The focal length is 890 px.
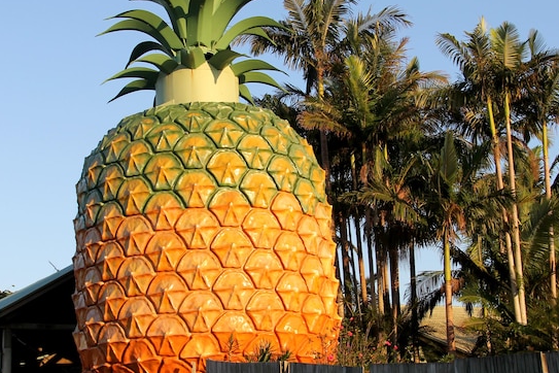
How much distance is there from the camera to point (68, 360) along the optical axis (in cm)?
3272

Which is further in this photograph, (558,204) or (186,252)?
(558,204)

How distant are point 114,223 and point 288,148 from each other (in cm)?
442

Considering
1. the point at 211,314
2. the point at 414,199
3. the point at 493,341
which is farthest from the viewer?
the point at 414,199

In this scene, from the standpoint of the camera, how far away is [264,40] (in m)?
32.8

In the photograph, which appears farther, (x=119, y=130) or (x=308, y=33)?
(x=308, y=33)

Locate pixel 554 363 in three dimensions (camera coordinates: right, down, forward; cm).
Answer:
(290, 186, 956)

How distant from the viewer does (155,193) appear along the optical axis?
19.5 metres

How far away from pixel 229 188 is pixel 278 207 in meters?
1.21

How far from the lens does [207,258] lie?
18990 mm

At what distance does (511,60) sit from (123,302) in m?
16.4

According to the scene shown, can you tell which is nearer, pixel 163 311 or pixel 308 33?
pixel 163 311

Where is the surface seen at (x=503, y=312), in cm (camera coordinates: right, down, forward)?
(679, 382, 2735)

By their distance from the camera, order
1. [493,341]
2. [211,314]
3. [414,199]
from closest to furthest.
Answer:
[211,314], [493,341], [414,199]

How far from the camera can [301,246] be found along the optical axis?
19944 mm

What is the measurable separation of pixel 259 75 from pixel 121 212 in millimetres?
5534

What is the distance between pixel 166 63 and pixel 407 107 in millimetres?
10899

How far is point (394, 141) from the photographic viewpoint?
31443 millimetres

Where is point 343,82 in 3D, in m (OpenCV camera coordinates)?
(2.19, -3.57, 30.73)

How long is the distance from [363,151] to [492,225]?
17.5 ft

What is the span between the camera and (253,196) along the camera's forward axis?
19.6m

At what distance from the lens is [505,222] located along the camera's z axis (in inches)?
1093

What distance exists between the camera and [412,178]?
29.2 m
